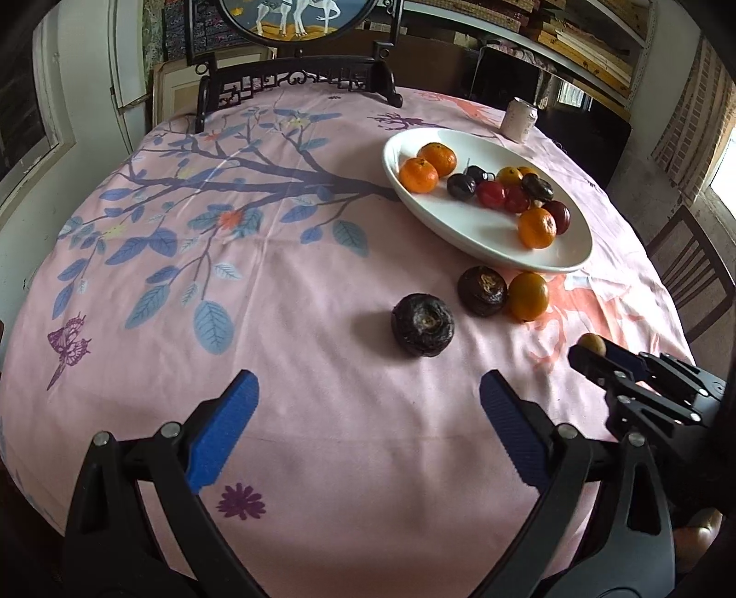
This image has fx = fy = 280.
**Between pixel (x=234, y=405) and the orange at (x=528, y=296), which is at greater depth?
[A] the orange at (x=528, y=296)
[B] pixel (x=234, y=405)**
[A]

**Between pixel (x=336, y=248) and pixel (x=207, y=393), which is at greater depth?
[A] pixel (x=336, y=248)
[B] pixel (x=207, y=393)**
[A]

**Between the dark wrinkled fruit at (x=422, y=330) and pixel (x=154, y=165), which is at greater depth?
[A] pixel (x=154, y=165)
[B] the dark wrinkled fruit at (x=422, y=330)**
[A]

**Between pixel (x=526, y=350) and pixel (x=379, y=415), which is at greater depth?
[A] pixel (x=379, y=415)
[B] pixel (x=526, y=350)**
[B]

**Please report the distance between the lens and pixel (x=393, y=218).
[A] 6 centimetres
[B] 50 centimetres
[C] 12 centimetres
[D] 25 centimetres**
[D]

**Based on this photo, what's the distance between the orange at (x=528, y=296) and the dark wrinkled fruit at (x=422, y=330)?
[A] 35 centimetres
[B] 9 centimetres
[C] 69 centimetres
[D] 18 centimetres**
[B]

